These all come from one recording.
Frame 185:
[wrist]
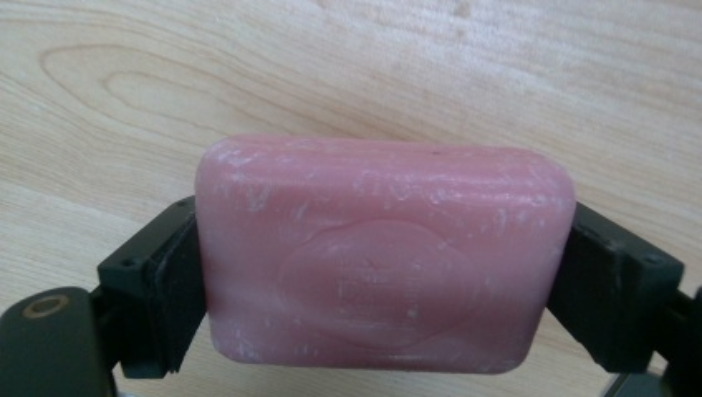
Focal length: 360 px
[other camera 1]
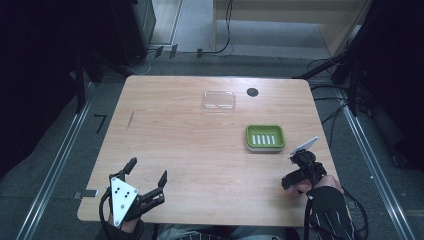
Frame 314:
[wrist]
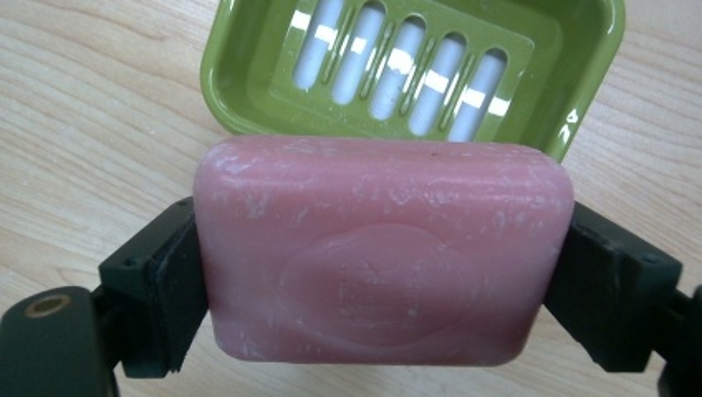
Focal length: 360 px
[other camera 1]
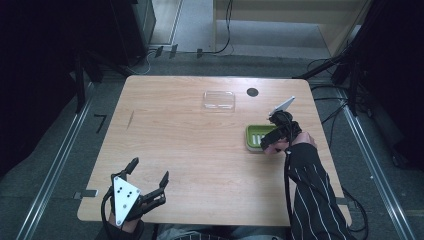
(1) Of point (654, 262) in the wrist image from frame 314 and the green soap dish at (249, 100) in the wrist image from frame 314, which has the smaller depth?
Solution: Point (654, 262) in the wrist image from frame 314.
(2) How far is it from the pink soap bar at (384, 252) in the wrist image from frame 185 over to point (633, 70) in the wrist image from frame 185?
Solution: About 11 cm.
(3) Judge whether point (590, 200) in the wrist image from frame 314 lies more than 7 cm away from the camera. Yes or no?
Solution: Yes.
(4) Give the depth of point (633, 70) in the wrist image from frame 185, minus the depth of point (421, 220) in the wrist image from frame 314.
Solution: 5 cm.
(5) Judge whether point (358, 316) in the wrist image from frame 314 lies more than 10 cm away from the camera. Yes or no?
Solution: No.
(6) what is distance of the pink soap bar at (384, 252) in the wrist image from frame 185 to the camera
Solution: About 7 cm.
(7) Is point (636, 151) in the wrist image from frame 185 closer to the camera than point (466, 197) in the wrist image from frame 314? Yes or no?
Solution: No.
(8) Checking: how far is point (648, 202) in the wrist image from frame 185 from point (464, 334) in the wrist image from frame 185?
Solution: About 10 cm.
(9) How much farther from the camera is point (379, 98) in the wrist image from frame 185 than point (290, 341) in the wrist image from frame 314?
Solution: 4 cm.
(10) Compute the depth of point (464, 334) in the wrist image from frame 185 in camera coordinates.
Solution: About 8 cm.
